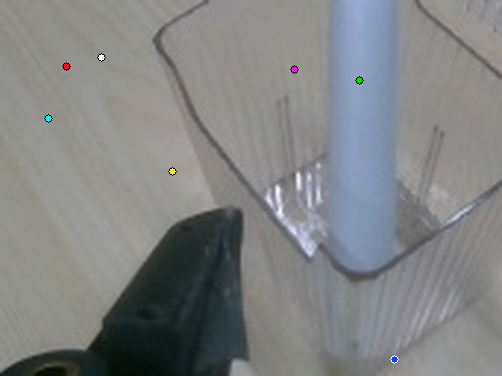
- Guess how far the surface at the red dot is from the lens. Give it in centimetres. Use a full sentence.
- The z-distance from the camera to the surface at the red dot is 36 centimeters.
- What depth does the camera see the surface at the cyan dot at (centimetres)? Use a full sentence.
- Looking through the camera, the surface at the cyan dot is about 34 centimeters away.
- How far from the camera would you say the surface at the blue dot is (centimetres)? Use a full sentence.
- The estimated depth of the surface at the blue dot from the camera is 24 centimeters.
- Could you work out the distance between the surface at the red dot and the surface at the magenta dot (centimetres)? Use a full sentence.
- The direct distance between the surface at the red dot and the surface at the magenta dot works out to 15 centimeters.
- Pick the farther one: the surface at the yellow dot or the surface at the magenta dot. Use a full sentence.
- In this photo, of the surface at the yellow dot and the surface at the magenta dot, the more distant one is the surface at the yellow dot.
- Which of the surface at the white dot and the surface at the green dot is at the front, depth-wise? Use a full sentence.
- Between the surface at the white dot and the surface at the green dot, the lens is nearest to the surface at the green dot.
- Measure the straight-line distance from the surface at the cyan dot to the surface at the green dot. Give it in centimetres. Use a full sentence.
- The direct distance between the surface at the cyan dot and the surface at the green dot works out to 19 centimeters.
